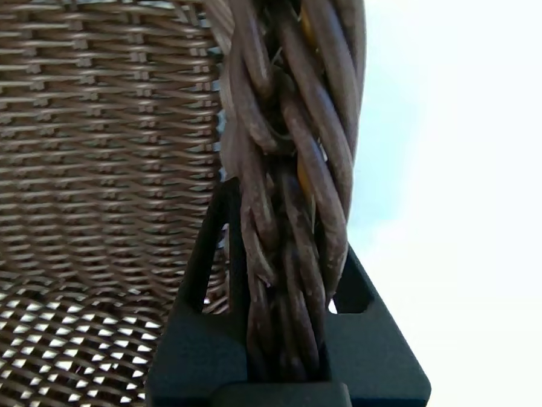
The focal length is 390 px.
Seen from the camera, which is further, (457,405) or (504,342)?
(457,405)

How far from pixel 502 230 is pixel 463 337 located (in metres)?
0.071

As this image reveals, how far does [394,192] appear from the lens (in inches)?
7.81

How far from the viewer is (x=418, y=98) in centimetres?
17.8

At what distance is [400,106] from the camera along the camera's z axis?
0.180 metres

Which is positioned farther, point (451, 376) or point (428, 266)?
point (451, 376)

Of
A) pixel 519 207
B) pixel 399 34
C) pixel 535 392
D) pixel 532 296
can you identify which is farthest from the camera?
pixel 535 392

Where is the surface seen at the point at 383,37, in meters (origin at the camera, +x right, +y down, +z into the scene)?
(0.046, -0.069, 0.168)

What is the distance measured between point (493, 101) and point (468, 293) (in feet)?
0.335

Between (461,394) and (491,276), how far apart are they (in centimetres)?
9.1

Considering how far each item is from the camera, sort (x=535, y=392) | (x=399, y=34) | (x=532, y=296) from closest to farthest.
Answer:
(x=399, y=34) < (x=532, y=296) < (x=535, y=392)

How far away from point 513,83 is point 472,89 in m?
0.015

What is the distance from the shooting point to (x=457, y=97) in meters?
0.177

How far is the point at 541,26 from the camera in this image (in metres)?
0.164

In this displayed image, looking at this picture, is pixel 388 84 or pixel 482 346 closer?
pixel 388 84

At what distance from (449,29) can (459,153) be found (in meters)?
0.054

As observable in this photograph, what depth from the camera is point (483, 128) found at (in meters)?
0.182

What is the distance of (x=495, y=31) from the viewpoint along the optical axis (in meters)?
0.165

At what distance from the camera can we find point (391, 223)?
206mm

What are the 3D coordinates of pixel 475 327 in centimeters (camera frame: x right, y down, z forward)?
(11.4, 7.0, 23.1)

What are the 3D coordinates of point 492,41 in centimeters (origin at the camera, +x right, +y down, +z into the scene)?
(8.8, -6.5, 16.7)

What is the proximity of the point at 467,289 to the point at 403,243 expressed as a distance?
45 millimetres

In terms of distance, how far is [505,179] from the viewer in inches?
7.55
